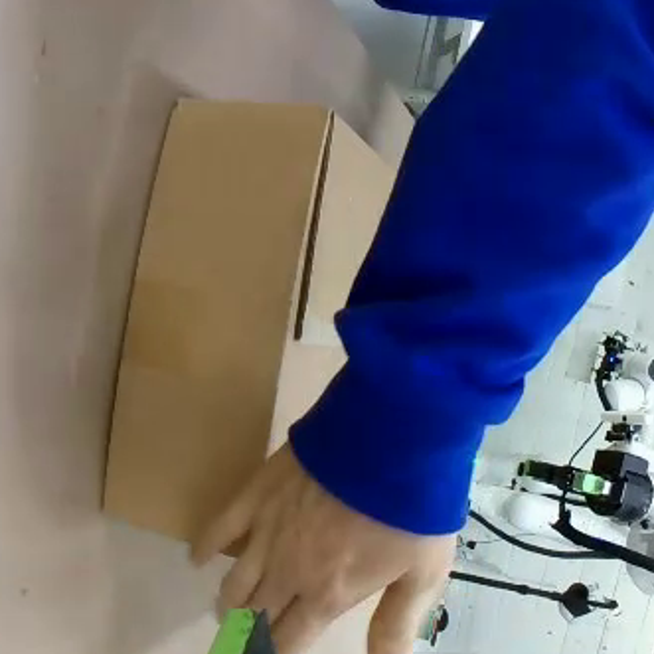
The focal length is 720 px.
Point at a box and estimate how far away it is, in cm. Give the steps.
Position in the image: (269, 194)
Edges: (184, 537), (292, 106)
Apparent size = √((292 - 184)² + (537 - 106)²) = 444 px
Real size ≈ 24.2 cm
Depth = focal length × real size / apparent size = 720 × 24.2 / 444 = 39.2 cm
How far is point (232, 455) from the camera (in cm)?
37.4
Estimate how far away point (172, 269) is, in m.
0.374
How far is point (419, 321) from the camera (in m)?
0.314
